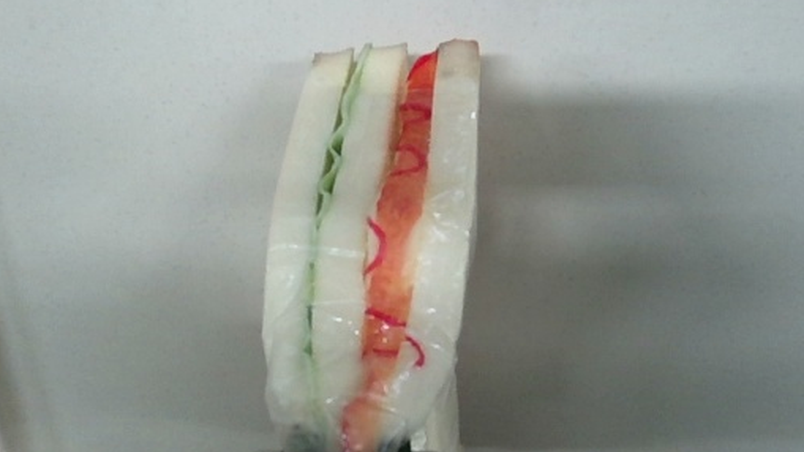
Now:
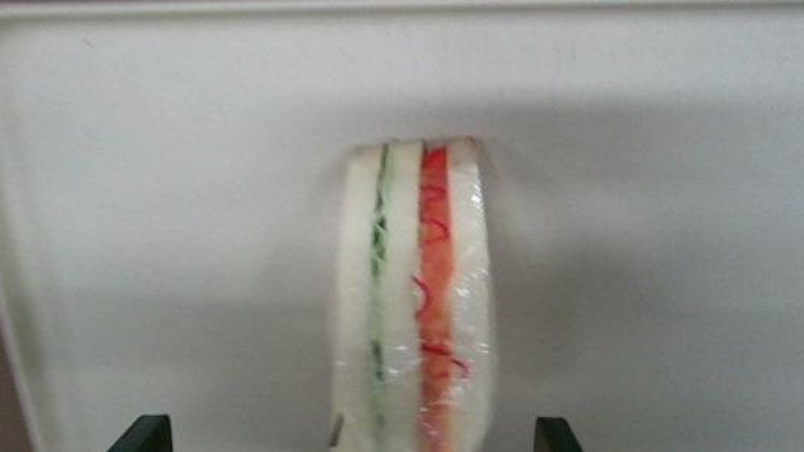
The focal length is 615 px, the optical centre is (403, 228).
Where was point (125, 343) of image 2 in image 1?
[82, 279]
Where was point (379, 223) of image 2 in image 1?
moved
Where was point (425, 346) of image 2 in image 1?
moved
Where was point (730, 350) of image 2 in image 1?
[798, 289]
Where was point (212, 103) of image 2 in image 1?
out of view
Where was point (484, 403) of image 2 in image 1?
moved
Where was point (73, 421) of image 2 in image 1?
[28, 370]
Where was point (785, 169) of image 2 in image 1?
out of view
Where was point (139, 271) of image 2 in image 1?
[95, 191]
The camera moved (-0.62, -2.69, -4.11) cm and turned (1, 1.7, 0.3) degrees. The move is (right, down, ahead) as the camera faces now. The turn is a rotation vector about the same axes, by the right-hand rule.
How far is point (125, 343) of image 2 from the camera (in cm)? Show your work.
In image 1: (82, 279)
Lens distortion: small
Without the rotation = (82, 279) rotated by (-1, -1.7, -0.3) degrees = (58, 292)
Disparity in x = 58 - 125 = -67 px
Pixels from centre = 58 - 403 = -345 px
Depth = (focal length * move right - pixels from centre * move ahead) / disparity = (615 * (-0.62) - (-345) * (-4.11)) / (-67) = (-381.3 - 1417.95) / (-67) = -1799.25 / (-67) = 26.9 cm
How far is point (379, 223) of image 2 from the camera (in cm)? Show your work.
In image 1: it moved, so can't triangulate
Estimated depth: about 19.5 cm
